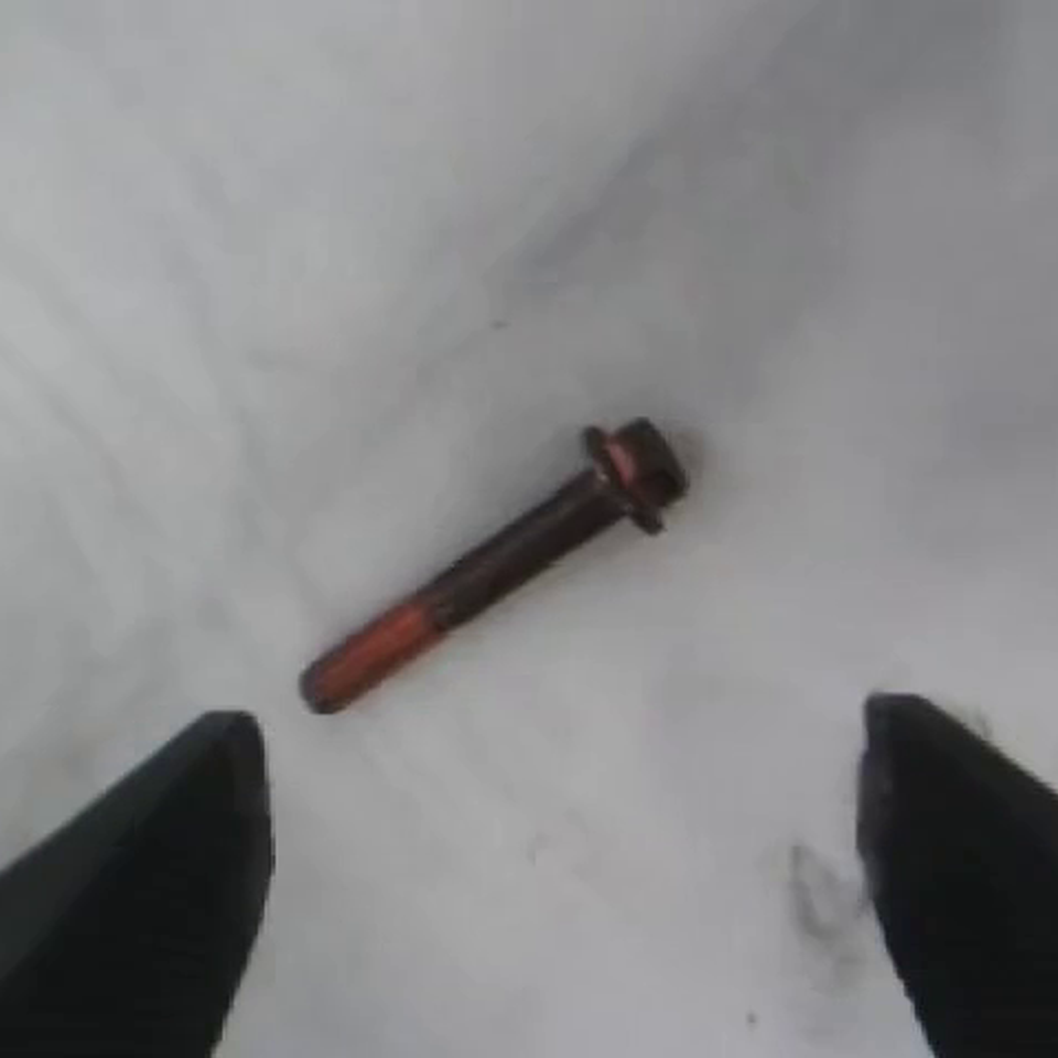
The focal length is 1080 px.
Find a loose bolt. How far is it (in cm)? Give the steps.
Pixel: (494, 563)
Opposite edges: (347, 634), (674, 451)
Size in the image = √((674 - 347)² + (634 - 451)²) = 375 px
Physical size ≈ 7.0 cm
Distance from the camera = focal length × physical size / size in the image = 1080 × 7.0 / 375 = 20.2 cm
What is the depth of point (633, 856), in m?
0.200
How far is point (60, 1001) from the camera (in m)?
0.072
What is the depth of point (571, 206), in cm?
18.7
